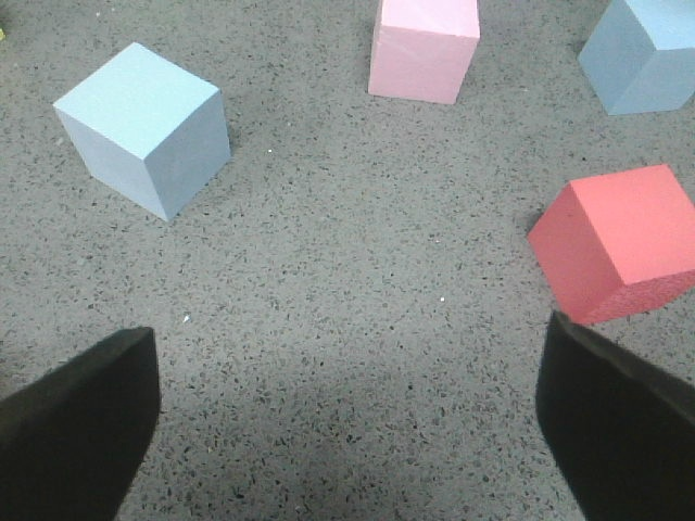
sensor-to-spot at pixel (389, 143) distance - 36.0 cm.
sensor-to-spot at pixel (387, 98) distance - 38.0 cm.
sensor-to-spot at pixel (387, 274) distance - 31.1 cm.
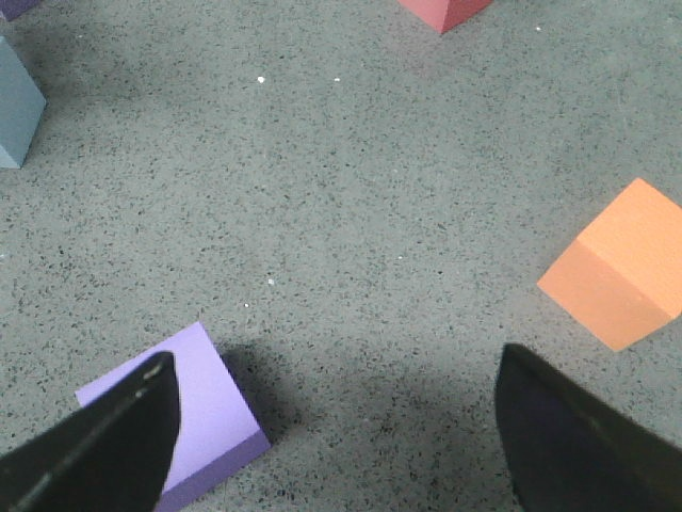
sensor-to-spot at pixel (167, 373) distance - 9.7 cm.
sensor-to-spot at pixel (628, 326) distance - 28.9 cm.
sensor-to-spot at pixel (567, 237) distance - 34.9 cm.
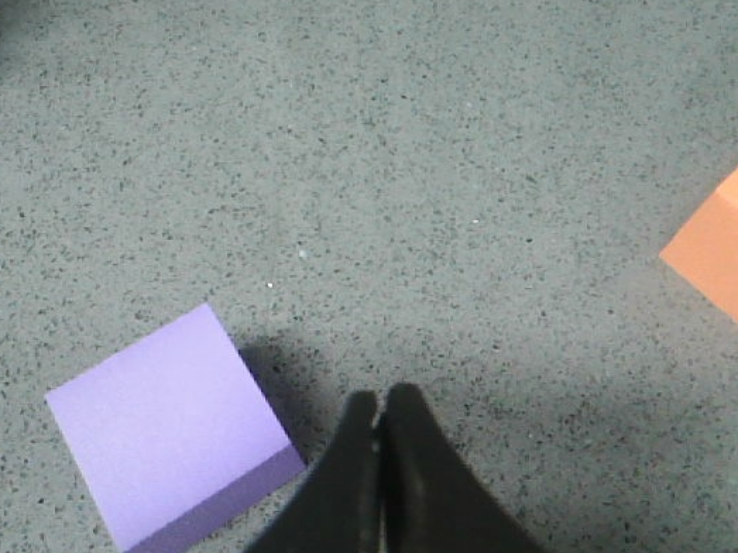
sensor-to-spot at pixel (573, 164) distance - 34.3 cm.
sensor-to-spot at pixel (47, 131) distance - 34.8 cm.
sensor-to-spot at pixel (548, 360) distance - 30.4 cm.
